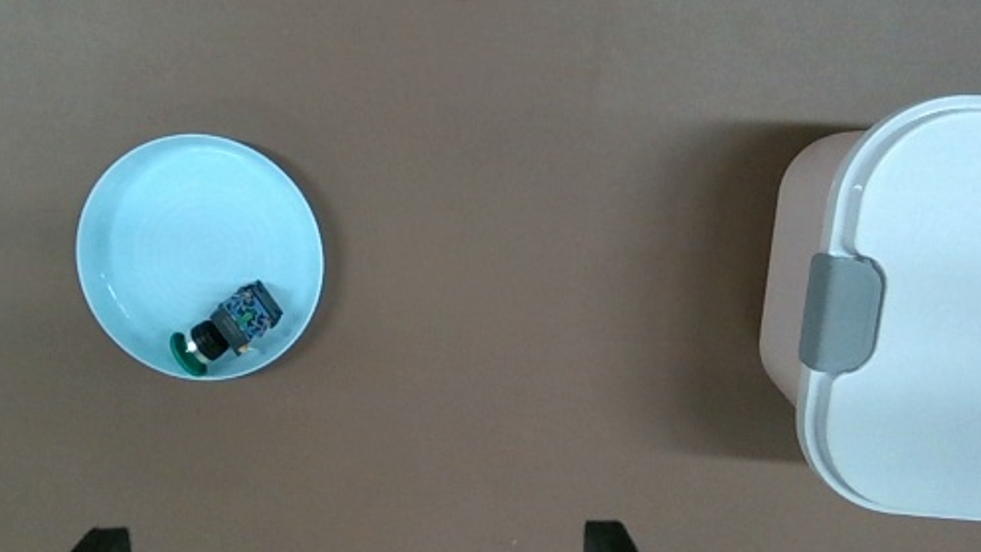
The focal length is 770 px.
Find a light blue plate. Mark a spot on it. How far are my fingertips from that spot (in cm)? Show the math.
Where the fingertips would meet: at (363, 539), depth ≈ 16.4 cm
Light blue plate: at (192, 220), depth ≈ 57.3 cm
Ahead = object depth - fingertip depth = 57.3 - 16.4 = 40.9 cm
Right of the fingertips ≈ -15.4 cm
Down from the fingertips ≈ -8.4 cm
Distance = sqrt(ahead^2 + right^2 + down^2) = sqrt(40.9^2 + (-15.4)^2 + (-8.4)^2) = 44.5 cm
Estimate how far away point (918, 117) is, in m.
0.392
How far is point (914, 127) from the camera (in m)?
0.392
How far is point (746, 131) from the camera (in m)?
0.544
